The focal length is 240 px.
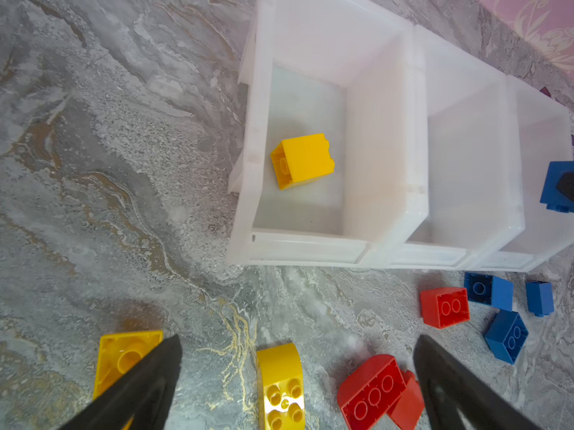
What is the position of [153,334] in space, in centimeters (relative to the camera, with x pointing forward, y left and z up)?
(15.6, 8.3, -7.0)

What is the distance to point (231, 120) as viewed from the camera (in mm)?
206

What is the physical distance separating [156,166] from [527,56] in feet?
1.977

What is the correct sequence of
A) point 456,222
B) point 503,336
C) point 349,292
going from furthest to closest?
point 503,336 → point 456,222 → point 349,292

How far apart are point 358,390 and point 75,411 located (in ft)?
0.645

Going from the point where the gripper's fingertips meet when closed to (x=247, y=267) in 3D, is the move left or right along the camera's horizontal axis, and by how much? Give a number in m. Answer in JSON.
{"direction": "left", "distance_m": 0.035}

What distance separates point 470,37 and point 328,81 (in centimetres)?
28.1

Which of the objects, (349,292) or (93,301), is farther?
(349,292)

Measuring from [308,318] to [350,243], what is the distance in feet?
0.256

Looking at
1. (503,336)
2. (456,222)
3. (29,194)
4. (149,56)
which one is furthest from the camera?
(503,336)

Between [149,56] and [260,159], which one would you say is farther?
[149,56]

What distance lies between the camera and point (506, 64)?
37.1cm

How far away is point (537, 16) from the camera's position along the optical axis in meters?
0.390

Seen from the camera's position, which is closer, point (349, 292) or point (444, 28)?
point (349, 292)

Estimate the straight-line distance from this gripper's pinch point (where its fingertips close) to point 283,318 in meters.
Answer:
0.118

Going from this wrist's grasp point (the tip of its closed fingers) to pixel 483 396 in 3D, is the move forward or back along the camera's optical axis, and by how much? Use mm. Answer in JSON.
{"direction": "back", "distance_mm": 33}

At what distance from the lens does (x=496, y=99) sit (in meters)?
0.223

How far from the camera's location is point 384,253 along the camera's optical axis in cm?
19.2

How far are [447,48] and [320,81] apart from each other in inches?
4.30

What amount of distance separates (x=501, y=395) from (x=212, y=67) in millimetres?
475

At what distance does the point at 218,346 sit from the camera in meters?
0.188

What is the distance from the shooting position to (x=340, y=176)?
23.7 centimetres

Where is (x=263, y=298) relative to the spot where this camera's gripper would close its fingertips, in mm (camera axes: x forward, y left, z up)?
(108, 23, -15)

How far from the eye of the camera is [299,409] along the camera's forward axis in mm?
183

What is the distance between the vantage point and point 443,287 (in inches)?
10.88

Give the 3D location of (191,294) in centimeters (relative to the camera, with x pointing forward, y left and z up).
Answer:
(18.5, 7.1, -5.5)

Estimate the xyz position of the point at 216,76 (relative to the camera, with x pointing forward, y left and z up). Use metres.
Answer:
(0.205, 0.059, 0.110)
